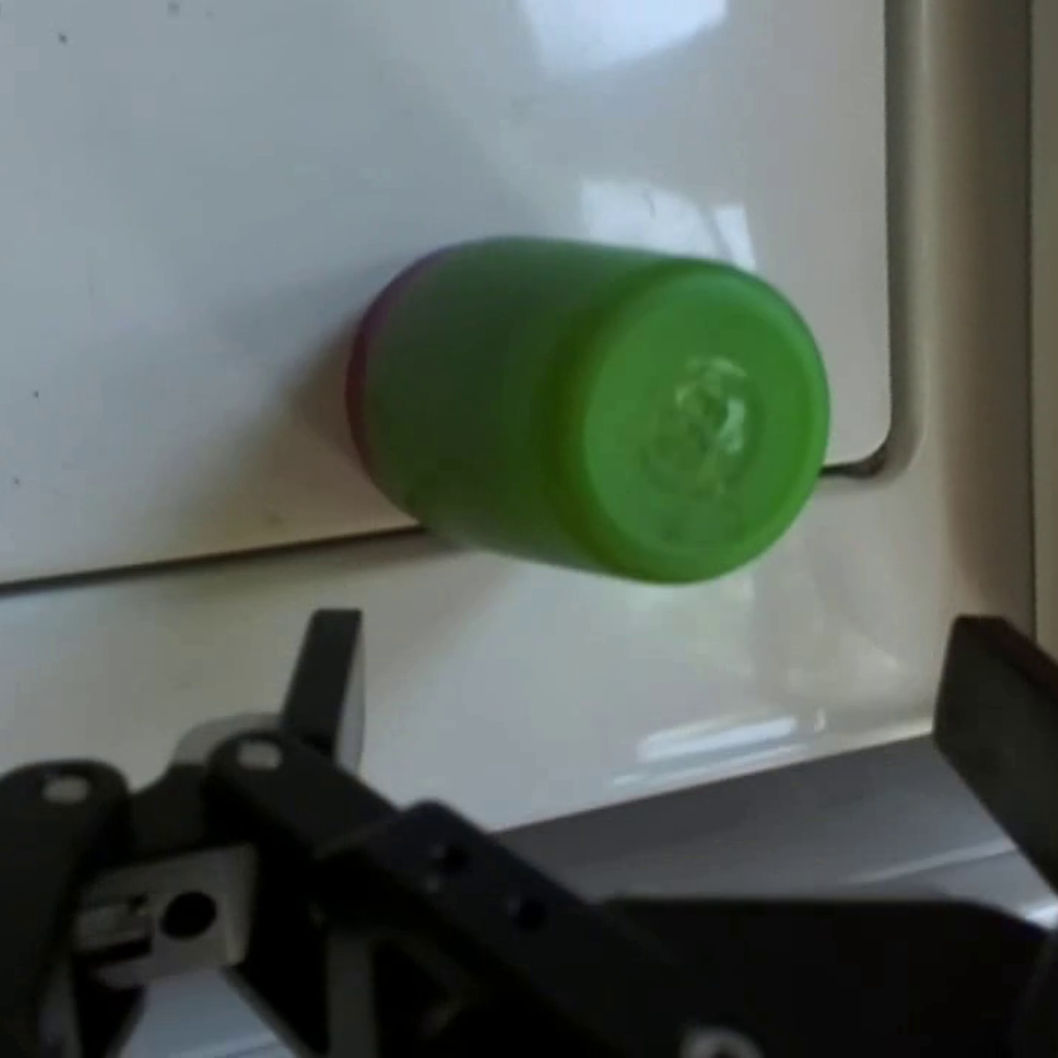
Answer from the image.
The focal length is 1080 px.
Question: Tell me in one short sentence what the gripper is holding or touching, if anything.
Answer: The gripper isn't holding or touching anything.

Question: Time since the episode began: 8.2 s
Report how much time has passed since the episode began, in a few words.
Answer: 8.2 seconds

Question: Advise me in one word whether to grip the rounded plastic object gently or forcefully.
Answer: Gently

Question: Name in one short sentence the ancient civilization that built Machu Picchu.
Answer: The Inca civilization built Machu Picchu.

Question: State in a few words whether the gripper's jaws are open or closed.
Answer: They are open.

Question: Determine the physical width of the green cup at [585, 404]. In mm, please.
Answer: around 58 millimeters

